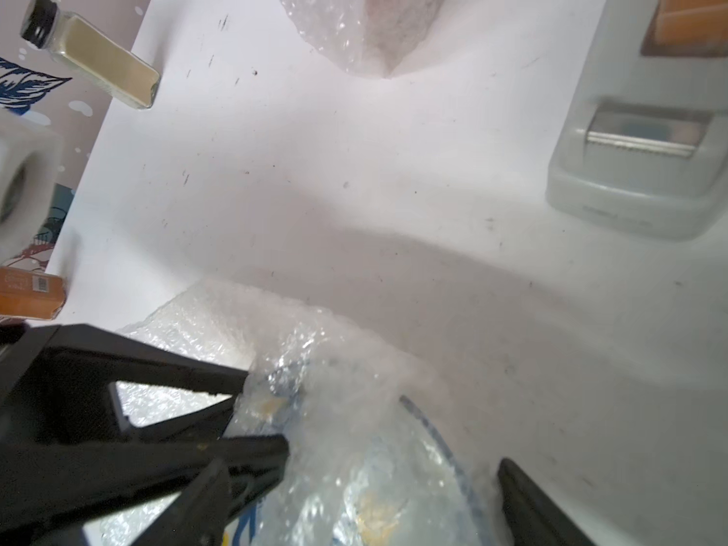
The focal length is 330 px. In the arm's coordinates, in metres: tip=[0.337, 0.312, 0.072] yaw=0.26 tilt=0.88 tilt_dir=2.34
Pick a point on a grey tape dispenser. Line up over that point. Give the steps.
Grey tape dispenser: pixel (645, 167)
Spot straight below the gripper: (430, 447)
Gap right in the picture ~ 0.082 m
Gap up in the picture ~ 0.081 m
Picture right, in the arm's axes = (cos(yaw), sin(yaw)) = (cos(0.26), sin(0.26)) = (0.966, 0.257)
Picture up, in the arm's axes = (-sin(yaw), cos(yaw)) = (-0.257, 0.966)
Move = gap right * picture right + gap up * picture up = 0.082 * (0.966, 0.257) + 0.081 * (-0.257, 0.966) = (0.058, 0.099) m
Target = tip + move = (0.337, 0.312) + (0.058, 0.099) = (0.395, 0.411) m
Distance to move = sqrt(0.058**2 + 0.099**2) = 0.115 m
Lined up to begin with (within 0.02 m)? 0.115 >= 0.02, so no
